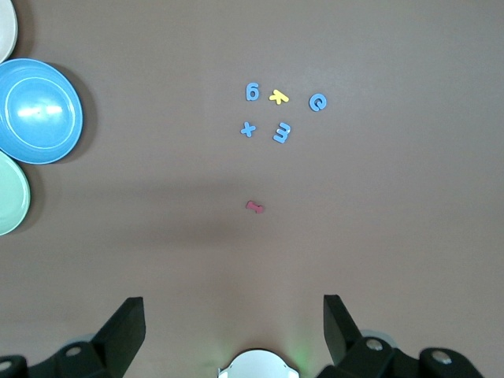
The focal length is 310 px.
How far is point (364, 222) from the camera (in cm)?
64.1
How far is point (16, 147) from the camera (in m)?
0.609
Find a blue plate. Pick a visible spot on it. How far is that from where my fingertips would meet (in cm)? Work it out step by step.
Where the fingertips would meet: at (233, 301), depth ~ 16.4 cm
Blue plate: at (41, 109), depth ~ 60.1 cm
Forward = object depth - fingertip depth = 60.1 - 16.4 = 43.7 cm
Right of the fingertips ~ -41.2 cm
Down from the fingertips ~ -22.0 cm
Straight-line distance = sqrt(forward**2 + right**2 + down**2) = sqrt(43.7**2 + (-41.2)**2 + (-22.0)**2) = 64.0 cm
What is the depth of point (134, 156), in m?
0.621
